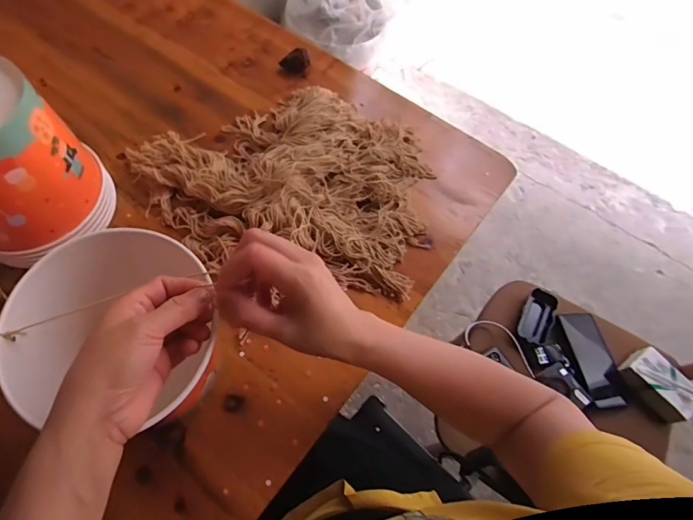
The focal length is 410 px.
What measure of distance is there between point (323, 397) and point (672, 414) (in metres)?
0.646

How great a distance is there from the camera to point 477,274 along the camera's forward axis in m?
1.317

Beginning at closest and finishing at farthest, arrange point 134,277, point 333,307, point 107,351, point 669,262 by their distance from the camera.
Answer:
point 107,351, point 333,307, point 134,277, point 669,262

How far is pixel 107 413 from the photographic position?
233 mm

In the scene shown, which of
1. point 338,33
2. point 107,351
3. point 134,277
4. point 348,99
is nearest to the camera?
point 107,351

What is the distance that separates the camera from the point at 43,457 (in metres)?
0.210

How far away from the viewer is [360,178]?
0.510 metres

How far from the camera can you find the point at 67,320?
0.322 meters

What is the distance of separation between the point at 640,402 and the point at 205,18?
3.205 feet

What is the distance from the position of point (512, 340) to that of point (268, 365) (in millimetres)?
502

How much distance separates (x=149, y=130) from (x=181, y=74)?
10.9 cm

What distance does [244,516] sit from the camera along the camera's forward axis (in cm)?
37.1

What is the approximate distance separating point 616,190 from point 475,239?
54.1 cm

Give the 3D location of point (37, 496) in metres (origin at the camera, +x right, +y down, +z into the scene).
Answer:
(-0.166, 0.127, 0.206)

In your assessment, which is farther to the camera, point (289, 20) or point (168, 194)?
point (289, 20)

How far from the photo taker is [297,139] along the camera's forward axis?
1.687 ft

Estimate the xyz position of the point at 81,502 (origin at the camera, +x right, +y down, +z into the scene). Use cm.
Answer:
(-15.4, 14.1, 22.5)

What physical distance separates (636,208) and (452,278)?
707 millimetres

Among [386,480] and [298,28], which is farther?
[298,28]

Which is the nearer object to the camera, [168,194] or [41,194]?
[41,194]

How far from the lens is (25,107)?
0.345 meters

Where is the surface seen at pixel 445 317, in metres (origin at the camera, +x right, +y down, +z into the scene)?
(0.280, 0.165, 1.230)

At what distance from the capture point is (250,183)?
479 mm
